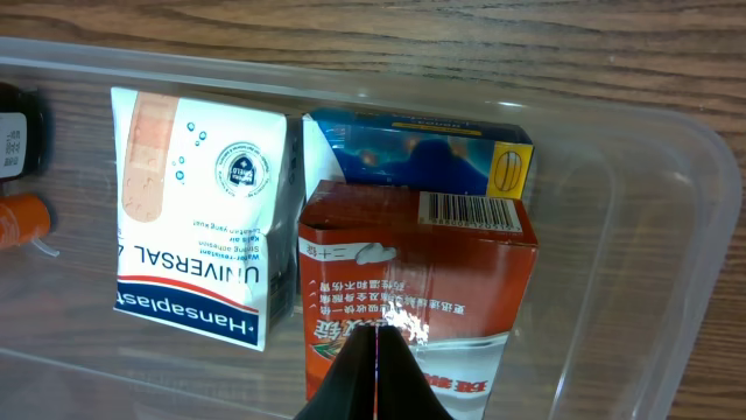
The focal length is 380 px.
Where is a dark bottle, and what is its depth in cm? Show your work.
Pixel: (21, 118)
Edges: (23, 92), (23, 175)
Span in the image = 175 - 92 = 83 px
Actual span ≈ 4.5 cm
Distance from the camera = focal length * actual span / span in the image = 380 * 4.5 / 83 = 20.6 cm
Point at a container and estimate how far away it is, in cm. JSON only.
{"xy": [635, 196], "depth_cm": 17.0}
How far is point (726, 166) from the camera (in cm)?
16.1
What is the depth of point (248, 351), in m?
0.229
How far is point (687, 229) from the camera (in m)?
0.170
